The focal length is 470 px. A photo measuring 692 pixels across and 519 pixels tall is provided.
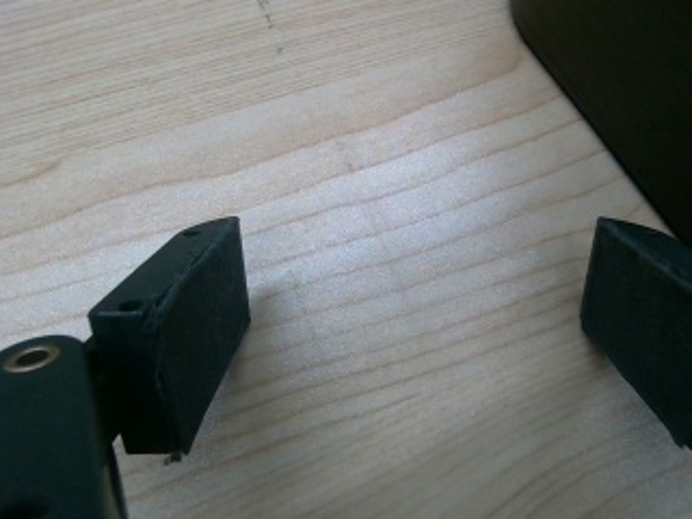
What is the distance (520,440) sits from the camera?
8.8cm

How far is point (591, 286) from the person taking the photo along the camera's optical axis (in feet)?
0.280

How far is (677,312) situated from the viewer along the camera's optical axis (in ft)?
0.210

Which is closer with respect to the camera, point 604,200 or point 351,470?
point 351,470

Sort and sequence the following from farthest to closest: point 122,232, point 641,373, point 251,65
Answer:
point 251,65 → point 122,232 → point 641,373

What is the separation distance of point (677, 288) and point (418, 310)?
5.0 centimetres

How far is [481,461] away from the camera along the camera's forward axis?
87 millimetres

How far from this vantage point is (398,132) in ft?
0.402

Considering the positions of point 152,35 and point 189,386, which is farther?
point 152,35

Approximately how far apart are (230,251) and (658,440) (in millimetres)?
89

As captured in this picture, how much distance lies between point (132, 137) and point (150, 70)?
0.079ft

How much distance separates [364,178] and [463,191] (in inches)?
0.97

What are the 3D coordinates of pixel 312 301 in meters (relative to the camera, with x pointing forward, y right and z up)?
(0.104, -0.007, -0.009)

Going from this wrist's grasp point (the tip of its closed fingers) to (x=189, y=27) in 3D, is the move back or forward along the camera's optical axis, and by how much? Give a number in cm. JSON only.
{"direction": "forward", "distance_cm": 3.7}

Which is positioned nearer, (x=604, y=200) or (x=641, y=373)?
(x=641, y=373)

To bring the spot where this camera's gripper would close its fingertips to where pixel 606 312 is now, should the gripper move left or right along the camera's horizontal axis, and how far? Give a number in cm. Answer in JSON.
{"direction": "right", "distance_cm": 3.3}

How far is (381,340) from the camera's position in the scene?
0.099 meters

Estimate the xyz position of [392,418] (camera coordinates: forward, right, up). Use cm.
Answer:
(9.2, 0.9, -3.1)

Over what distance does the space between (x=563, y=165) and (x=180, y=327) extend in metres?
0.097

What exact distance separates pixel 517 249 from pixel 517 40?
7.0cm

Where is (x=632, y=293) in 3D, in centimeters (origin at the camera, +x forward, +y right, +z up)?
(7.3, 4.7, -0.6)

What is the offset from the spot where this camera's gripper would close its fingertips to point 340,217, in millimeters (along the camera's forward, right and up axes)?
(6, -15, 6)

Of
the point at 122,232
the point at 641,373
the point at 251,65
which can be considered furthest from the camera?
the point at 251,65

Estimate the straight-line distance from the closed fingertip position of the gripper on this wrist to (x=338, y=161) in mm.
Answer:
29

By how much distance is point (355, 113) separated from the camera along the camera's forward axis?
12.6cm

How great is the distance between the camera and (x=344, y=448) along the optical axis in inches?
3.56

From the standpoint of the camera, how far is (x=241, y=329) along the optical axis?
99mm
